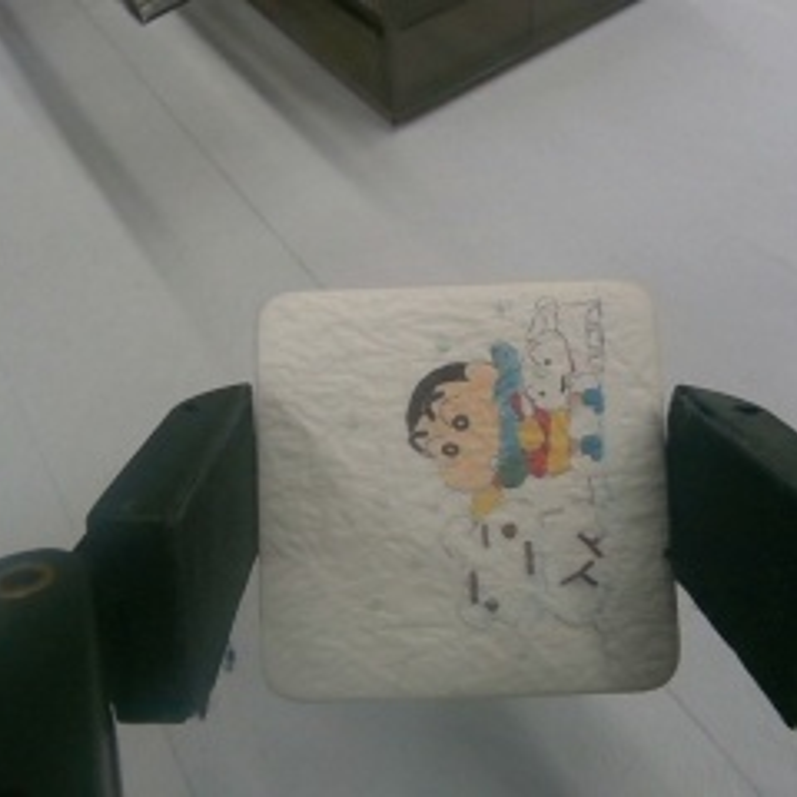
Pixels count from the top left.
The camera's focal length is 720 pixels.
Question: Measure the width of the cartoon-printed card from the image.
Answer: approximately 51mm

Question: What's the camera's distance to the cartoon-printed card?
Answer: approximately 91mm

